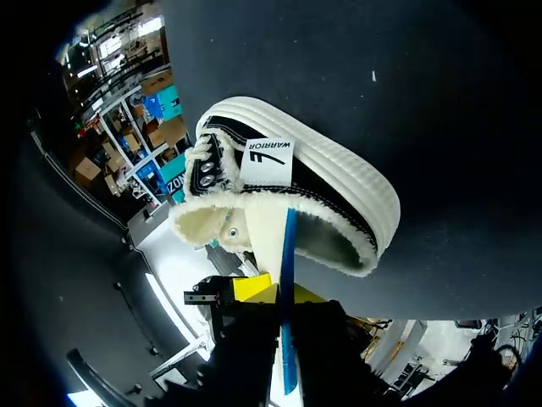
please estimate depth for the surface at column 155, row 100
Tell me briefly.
Close to 88 cm.

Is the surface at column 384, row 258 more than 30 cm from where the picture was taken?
nope

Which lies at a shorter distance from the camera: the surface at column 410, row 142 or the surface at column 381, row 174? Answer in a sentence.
It's the surface at column 410, row 142.

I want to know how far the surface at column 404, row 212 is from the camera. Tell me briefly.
Depth: 11 cm.

